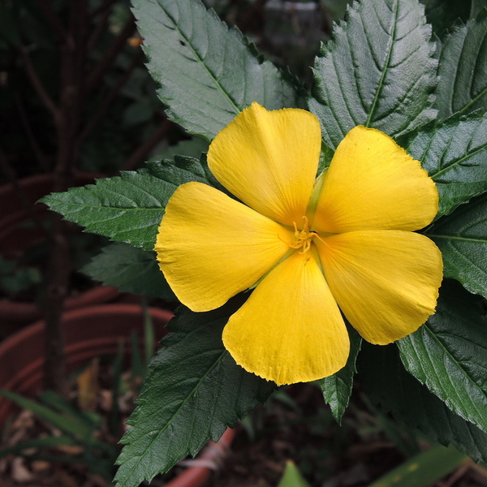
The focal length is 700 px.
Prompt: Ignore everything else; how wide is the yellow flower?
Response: 0.056 metres.

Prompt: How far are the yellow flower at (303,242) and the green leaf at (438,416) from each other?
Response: 0.049 metres.

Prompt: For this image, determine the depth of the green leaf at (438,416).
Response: 0.155 metres.

